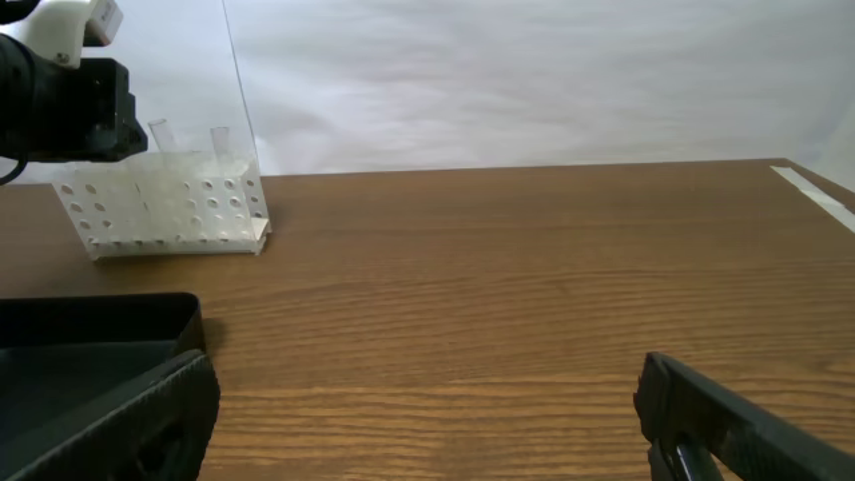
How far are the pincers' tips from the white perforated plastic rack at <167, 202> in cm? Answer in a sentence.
The white perforated plastic rack at <167, 202> is 42.6 centimeters away.
